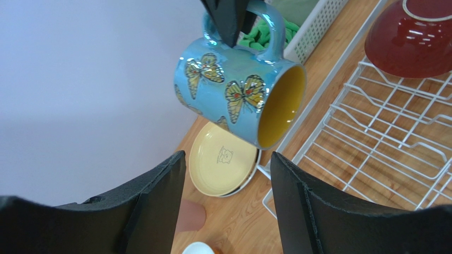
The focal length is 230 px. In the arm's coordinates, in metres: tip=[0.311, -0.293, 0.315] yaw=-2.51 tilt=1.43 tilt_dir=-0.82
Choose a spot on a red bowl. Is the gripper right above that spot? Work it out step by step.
Red bowl: pixel (408, 40)
Where the gripper would land: (354, 216)
Error right in the picture ≈ 0.134 m
Error up in the picture ≈ 0.168 m
Picture right, in the arm's axes = (cos(yaw), sin(yaw)) = (cos(-2.51), sin(-2.51)) = (-0.807, -0.590)
Picture up, in the arm's axes = (-sin(yaw), cos(yaw)) = (0.590, -0.807)
Move = error right × picture right + error up × picture up = 0.134 × (-0.807, -0.590) + 0.168 × (0.590, -0.807) = (-0.009, -0.215) m
Target = tip + move = (0.311, -0.293) + (-0.009, -0.215) = (0.302, -0.508) m
Length of the move = √((-0.009)² + (-0.215)²) = 0.215 m
Lined up (within 0.02 m)? 0.215 ≥ 0.02, so no
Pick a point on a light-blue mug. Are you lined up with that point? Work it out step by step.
Light-blue mug: pixel (241, 85)
Where the gripper would land: (354, 216)
Error right in the picture ≈ 0.003 m
Error up in the picture ≈ 0.066 m
Picture right, in the arm's axes = (cos(yaw), sin(yaw)) = (cos(-2.51), sin(-2.51)) = (-0.807, -0.590)
Picture up, in the arm's axes = (-sin(yaw), cos(yaw)) = (0.590, -0.807)
Move = error right × picture right + error up × picture up = 0.003 × (-0.807, -0.590) + 0.066 × (0.590, -0.807) = (0.037, -0.055) m
Target = tip + move = (0.311, -0.293) + (0.037, -0.055) = (0.348, -0.348) m
Length of the move = √(0.037² + (-0.055)²) = 0.066 m
Lined up (within 0.02 m)? 0.066 ≥ 0.02, so no
